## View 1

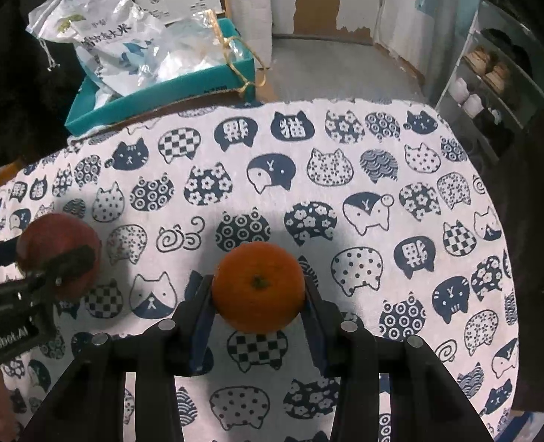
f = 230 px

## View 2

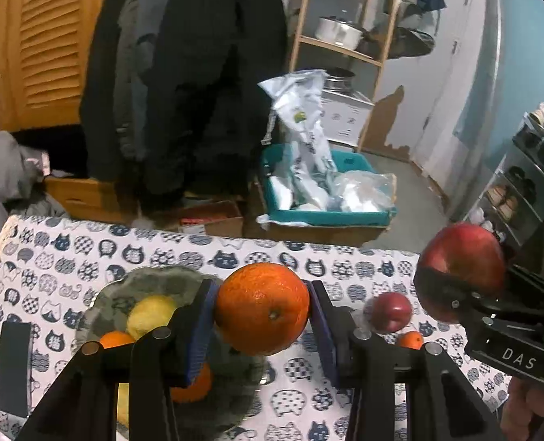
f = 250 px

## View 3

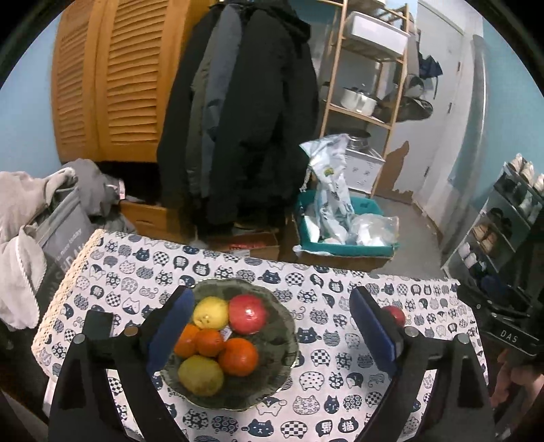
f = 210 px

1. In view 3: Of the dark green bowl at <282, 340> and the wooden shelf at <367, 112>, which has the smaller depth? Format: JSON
{"value": "dark green bowl"}
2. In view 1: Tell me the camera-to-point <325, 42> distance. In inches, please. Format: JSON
{"value_in": 43.5}
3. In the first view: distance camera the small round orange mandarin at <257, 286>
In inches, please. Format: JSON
{"value_in": 3.5}
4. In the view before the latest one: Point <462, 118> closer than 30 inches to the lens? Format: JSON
{"value": false}
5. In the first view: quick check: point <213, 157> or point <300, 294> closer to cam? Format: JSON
{"value": "point <300, 294>"}
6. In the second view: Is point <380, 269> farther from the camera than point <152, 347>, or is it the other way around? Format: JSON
{"value": "point <380, 269>"}
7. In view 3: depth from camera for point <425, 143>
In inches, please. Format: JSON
{"value_in": 52.6}
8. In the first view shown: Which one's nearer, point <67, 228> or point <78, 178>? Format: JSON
{"value": "point <67, 228>"}
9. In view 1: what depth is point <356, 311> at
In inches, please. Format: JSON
{"value_in": 5.8}
